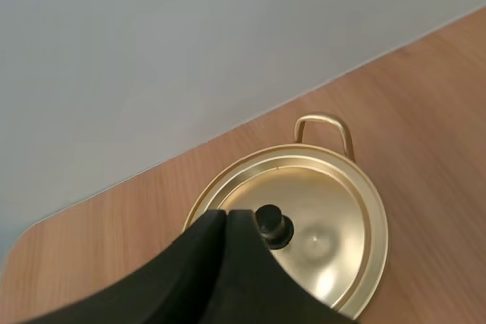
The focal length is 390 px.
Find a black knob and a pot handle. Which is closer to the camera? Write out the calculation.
Black knob: pixel (275, 226), depth: about 27.3 cm
Pot handle: pixel (312, 117), depth: about 32.9 cm
Depths: 27.3 < 32.9
Closer to the camera: black knob
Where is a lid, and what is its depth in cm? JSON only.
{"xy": [326, 231], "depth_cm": 28.9}
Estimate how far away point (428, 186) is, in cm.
35.6
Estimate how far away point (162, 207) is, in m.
0.446
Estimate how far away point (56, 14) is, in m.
0.333
